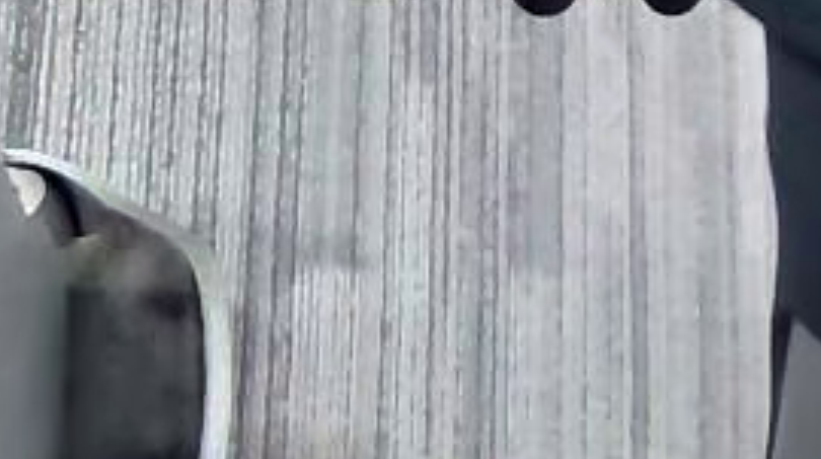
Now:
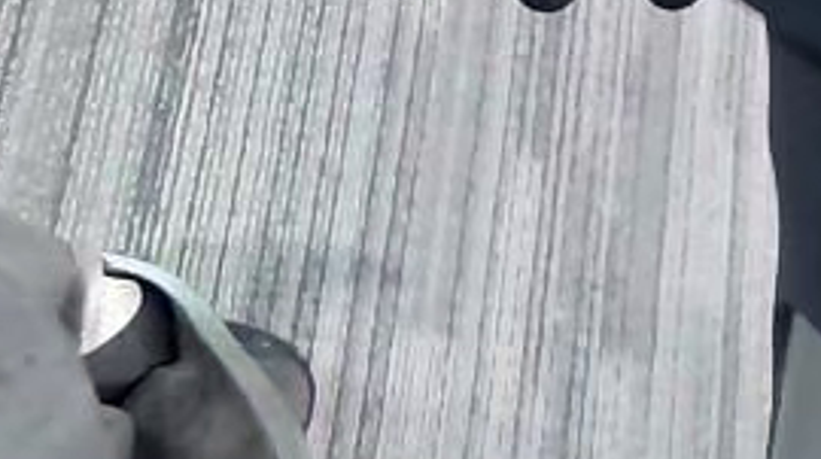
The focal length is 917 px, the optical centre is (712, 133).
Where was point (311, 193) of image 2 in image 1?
[193, 135]
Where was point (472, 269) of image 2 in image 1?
[370, 198]
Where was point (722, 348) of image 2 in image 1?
[631, 255]
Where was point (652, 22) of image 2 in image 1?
out of view
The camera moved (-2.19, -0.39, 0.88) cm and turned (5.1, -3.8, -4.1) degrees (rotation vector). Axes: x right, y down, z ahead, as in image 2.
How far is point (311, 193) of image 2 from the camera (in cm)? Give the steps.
In image 1: (193, 135)
Lens distortion: small
Corrected for the turn = (193, 135) rotated by (-5.1, 3.8, 4.1) degrees = (268, 181)
Shift in x = 268 − 311 = -43 px
Pixels from centre = 268 − 712 = -444 px
Depth = (focal length × move right − pixels from centre × move ahead) / shift = (917 × (-2.19) − (-444) × 0.88) / (-43) = (-2008.23 − (-390.72)) / (-43) = -1617.51 / (-43) = 37.6 cm
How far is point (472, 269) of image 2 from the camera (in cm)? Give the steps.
In image 1: (370, 198)
Lens distortion: small
Corrected for the turn = (370, 198) rotated by (-5.1, 3.8, 4.1) degrees = (428, 256)
Shift in x = 428 − 472 = -44 px
Pixels from centre = 428 − 712 = -284 px
Depth = (focal length × move right − pixels from centre × move ahead) / shift = (917 × (-2.19) − (-284) × 0.88) / (-44) = (-2008.23 − (-249.92)) / (-44) = -1758.31 / (-44) = 40.0 cm
